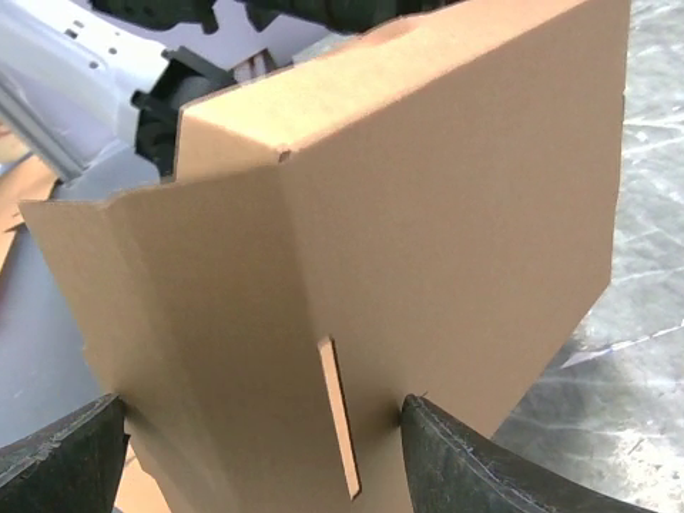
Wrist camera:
The arm's lateral step to align the jaws with the paper box at (379,227) is 0.028 m right.
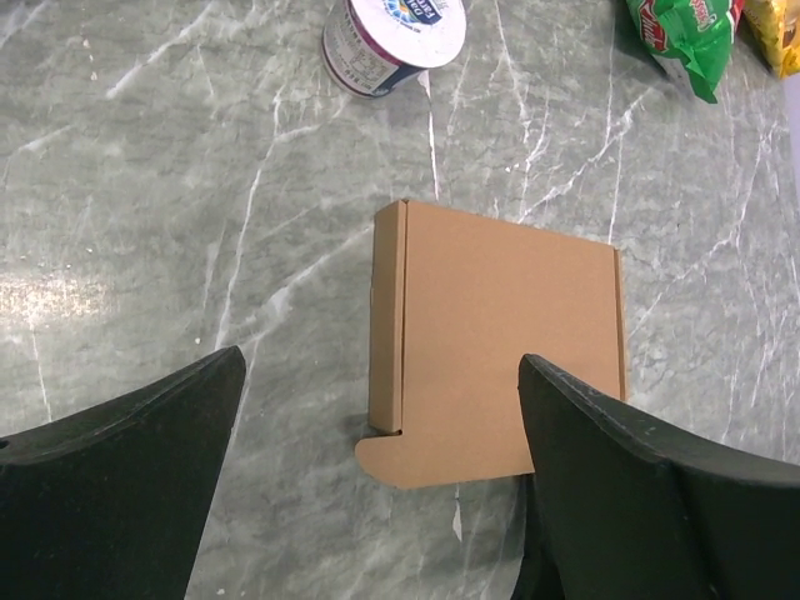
The arm's lateral step to align the jaws with the box at (473,293) is 0.050 m right.
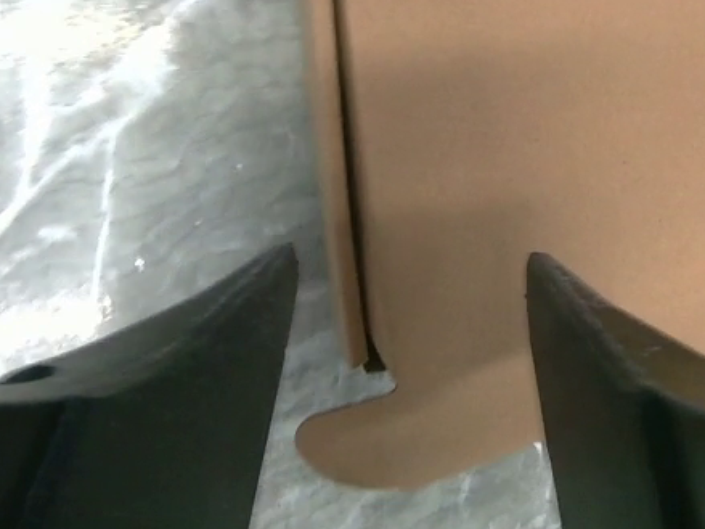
The arm's lateral step to align the jaws with the box at (585,66) is 0.048 m right.
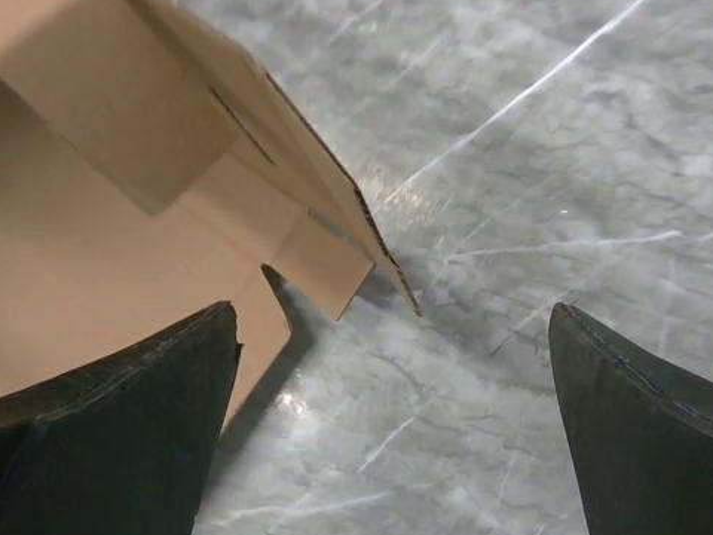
The arm's lateral step to align the jaws with the box at (46,174) is 0.163 m left.
